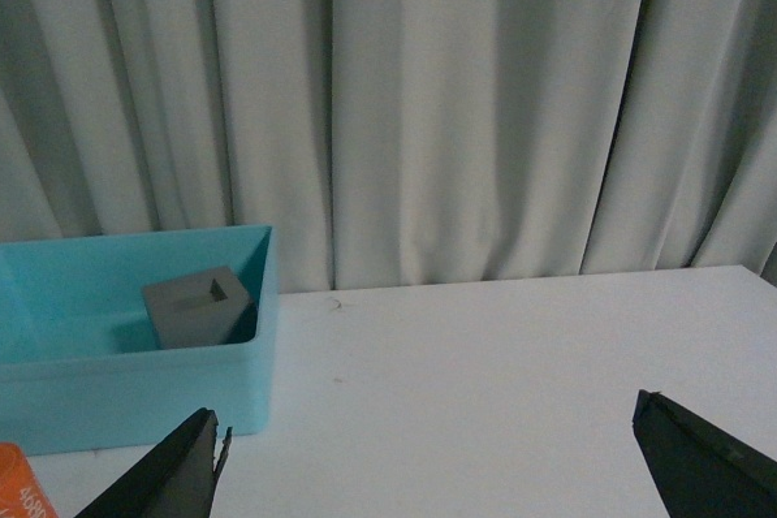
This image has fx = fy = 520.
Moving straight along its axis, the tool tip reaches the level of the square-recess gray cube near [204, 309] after 327 mm.
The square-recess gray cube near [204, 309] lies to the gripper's left.
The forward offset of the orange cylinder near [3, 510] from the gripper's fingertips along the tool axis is 132 mm.
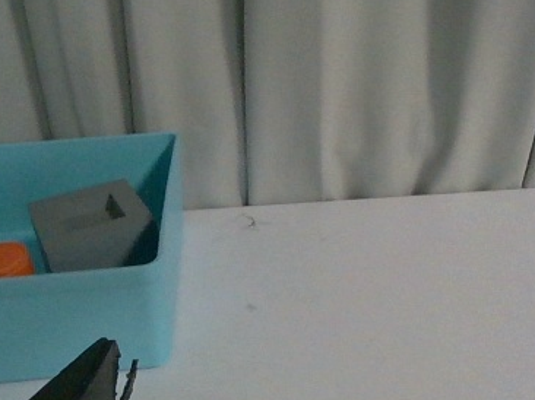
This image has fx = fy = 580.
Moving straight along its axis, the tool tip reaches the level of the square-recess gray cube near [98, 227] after 328 mm.
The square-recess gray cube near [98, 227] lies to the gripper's left.
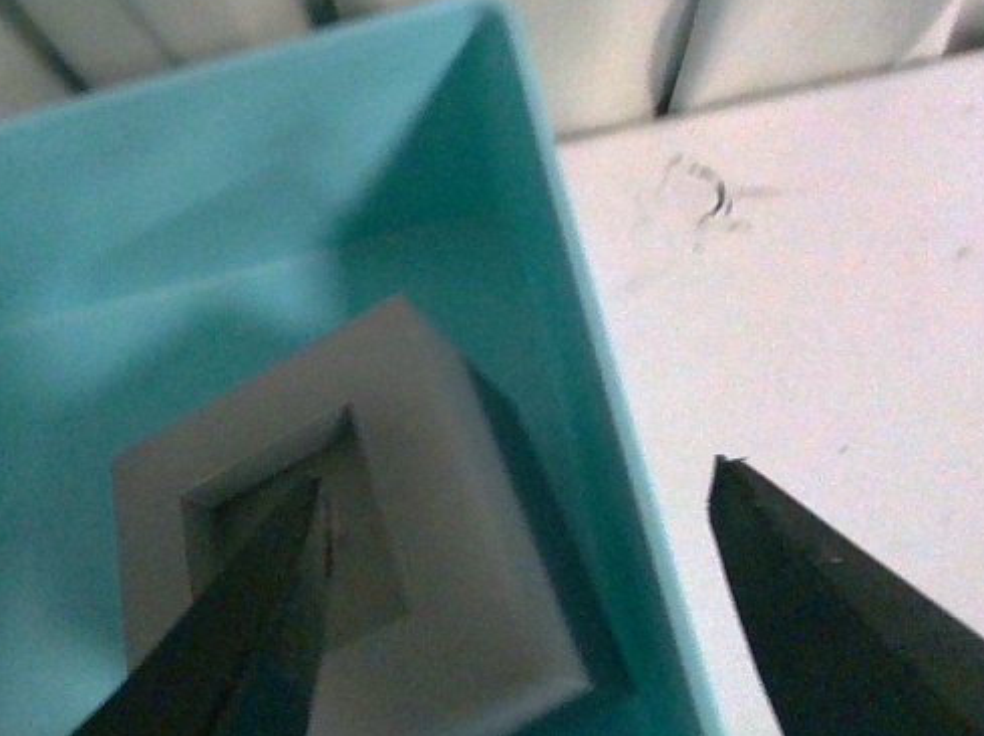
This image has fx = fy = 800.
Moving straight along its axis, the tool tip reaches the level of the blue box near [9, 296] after 195 mm.
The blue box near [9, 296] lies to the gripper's left.
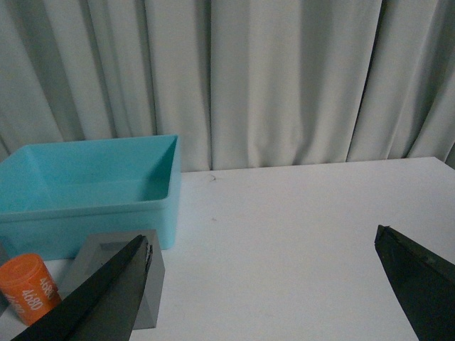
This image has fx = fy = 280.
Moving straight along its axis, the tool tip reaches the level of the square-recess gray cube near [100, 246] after 184 mm.
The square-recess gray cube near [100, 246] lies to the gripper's left.
